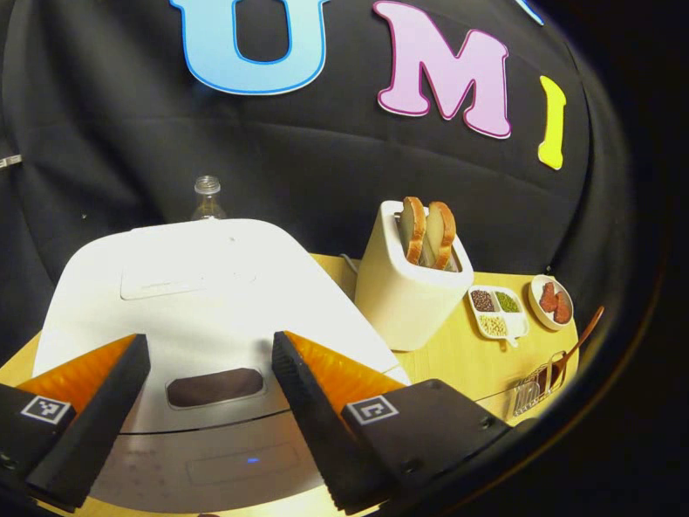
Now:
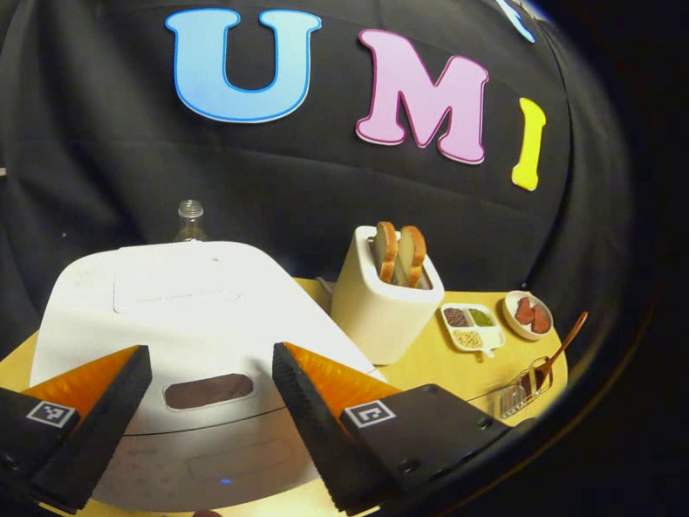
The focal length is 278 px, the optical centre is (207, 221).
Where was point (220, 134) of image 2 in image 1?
[237, 108]
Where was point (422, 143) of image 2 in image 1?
[447, 115]
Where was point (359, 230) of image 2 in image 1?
[385, 206]
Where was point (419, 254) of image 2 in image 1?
[448, 233]
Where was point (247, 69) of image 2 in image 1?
[259, 41]
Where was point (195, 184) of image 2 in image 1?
[215, 160]
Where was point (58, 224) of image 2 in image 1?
[78, 207]
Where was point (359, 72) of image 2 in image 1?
[377, 43]
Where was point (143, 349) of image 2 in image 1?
[141, 338]
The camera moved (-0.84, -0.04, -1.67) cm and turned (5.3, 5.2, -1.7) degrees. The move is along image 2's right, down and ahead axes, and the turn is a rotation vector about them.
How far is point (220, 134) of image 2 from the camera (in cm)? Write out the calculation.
Match in image 1: (237, 108)
Lens distortion: too large to triangulate
Estimated depth: about 53.2 cm
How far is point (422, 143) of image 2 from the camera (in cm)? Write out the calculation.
Match in image 1: (447, 115)
Lens distortion: too large to triangulate
Estimated depth: about 43.1 cm
